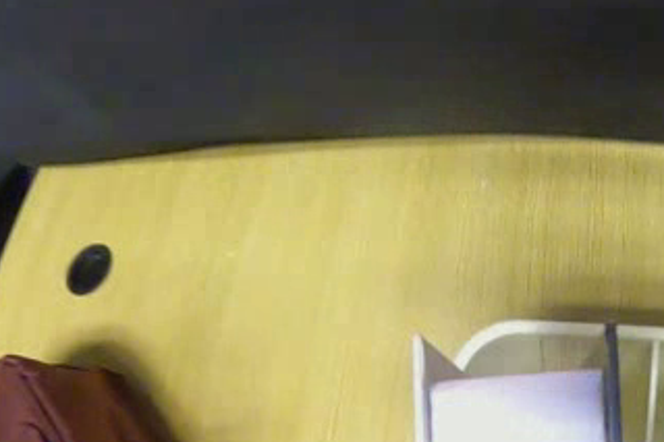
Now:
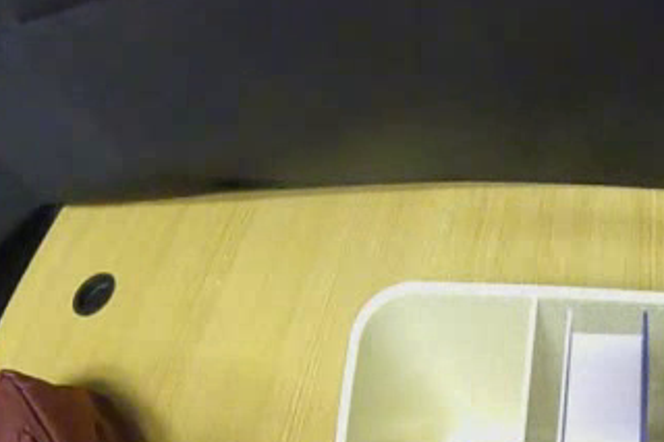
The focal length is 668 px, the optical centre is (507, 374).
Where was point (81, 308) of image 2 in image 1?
[76, 284]
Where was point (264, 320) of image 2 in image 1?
[295, 299]
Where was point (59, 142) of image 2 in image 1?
[37, 111]
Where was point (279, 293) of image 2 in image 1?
[308, 267]
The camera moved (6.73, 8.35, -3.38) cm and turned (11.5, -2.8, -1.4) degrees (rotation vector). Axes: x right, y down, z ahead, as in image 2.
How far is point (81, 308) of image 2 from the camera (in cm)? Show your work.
Match in image 1: (76, 284)
Lens distortion: too large to triangulate
Depth ≈ 58.0 cm
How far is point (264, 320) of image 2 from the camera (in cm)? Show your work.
Match in image 1: (295, 299)
Lens distortion: too large to triangulate
Depth ≈ 53.8 cm
